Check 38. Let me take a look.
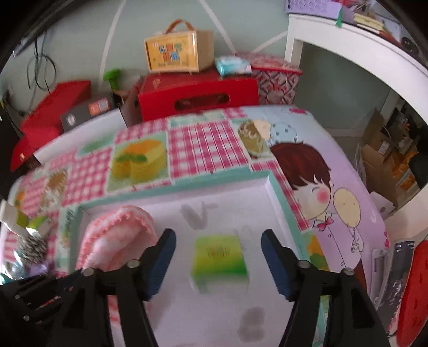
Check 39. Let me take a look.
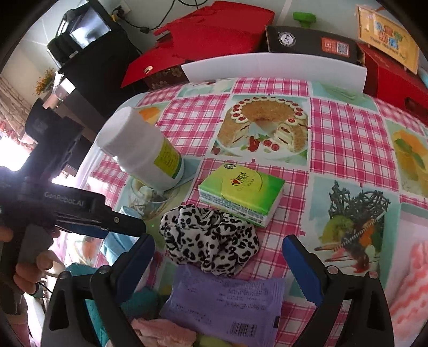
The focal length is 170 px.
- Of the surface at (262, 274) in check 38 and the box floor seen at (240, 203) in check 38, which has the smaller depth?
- The surface at (262, 274) in check 38.
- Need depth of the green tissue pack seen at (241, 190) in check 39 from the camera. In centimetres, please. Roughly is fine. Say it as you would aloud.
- Thirteen centimetres.
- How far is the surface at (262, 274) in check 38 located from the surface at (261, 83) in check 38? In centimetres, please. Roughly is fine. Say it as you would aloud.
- Fifty-three centimetres.
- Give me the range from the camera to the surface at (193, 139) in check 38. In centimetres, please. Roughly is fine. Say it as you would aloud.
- Twenty-nine centimetres.
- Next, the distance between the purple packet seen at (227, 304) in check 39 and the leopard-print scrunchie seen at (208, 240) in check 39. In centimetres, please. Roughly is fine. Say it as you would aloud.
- Six centimetres.
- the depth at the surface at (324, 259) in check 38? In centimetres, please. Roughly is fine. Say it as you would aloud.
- Sixteen centimetres.
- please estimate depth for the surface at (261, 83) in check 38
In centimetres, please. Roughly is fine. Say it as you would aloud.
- Forty-four centimetres.
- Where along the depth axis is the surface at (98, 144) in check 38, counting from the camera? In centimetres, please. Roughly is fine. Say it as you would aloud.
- Thirty centimetres.
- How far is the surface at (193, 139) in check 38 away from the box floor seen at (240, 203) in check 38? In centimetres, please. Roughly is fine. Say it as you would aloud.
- Fifteen centimetres.
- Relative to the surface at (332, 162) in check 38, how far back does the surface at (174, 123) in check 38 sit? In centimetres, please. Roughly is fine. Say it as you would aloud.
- Seven centimetres.
